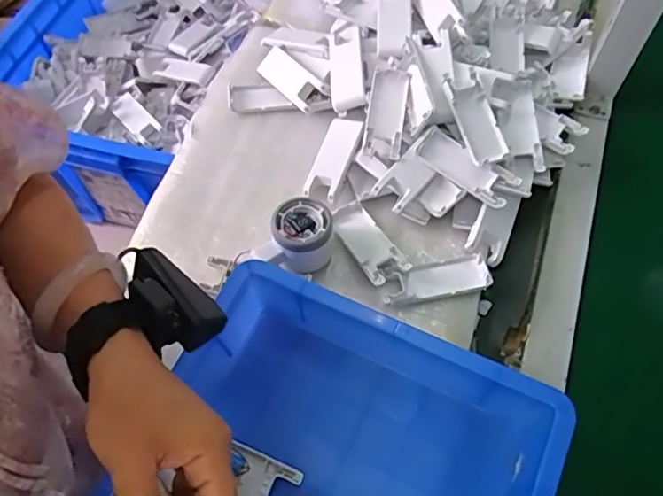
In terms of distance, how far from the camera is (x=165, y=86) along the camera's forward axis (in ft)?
2.849

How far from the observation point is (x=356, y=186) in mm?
597

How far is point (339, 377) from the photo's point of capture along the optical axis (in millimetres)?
493

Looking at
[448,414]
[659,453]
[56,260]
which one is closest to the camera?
[56,260]

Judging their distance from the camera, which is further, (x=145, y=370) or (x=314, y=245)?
(x=314, y=245)

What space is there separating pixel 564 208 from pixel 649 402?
0.684 ft

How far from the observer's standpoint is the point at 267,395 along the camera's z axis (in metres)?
0.490

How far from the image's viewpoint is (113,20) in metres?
0.942

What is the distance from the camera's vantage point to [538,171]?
558 mm

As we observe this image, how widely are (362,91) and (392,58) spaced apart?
5.3cm

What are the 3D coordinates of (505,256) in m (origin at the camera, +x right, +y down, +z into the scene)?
(0.173, 0.008, 0.549)

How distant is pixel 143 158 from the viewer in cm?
68.5

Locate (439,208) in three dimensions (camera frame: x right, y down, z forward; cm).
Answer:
(10.8, -3.9, 55.2)

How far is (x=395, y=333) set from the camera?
0.436 m

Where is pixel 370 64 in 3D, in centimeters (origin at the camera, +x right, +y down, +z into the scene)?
(4.3, -20.5, 61.4)

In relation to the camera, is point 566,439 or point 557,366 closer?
point 566,439

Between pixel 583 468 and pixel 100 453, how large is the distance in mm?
466

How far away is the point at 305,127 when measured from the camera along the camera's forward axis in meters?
0.633

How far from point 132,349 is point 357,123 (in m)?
0.372

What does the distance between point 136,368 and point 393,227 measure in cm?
32.8

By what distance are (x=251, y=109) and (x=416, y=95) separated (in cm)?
19.8

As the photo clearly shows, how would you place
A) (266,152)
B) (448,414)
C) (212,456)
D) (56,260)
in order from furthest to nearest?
1. (266,152)
2. (448,414)
3. (56,260)
4. (212,456)

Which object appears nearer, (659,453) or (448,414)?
(448,414)
